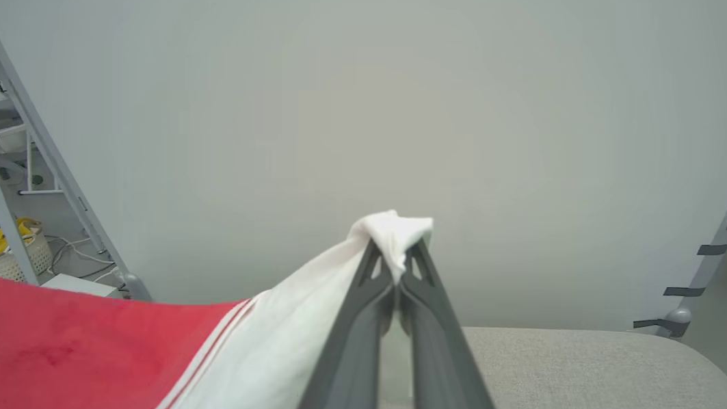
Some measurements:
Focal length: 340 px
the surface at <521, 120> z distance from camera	46.0 cm.
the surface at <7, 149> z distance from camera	238.4 cm.
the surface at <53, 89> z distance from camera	60.3 cm.
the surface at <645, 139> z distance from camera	43.6 cm.
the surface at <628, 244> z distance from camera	52.0 cm.
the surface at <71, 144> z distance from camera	66.2 cm.
